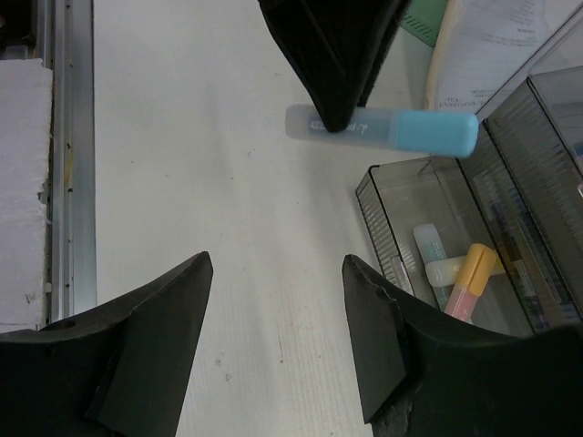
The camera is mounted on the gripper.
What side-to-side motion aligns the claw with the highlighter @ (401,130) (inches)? 2.7 in right
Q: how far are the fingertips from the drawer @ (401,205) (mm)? roughly 265 mm
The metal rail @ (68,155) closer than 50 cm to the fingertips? yes
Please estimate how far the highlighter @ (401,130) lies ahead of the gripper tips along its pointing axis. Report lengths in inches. roughly 3.5 in
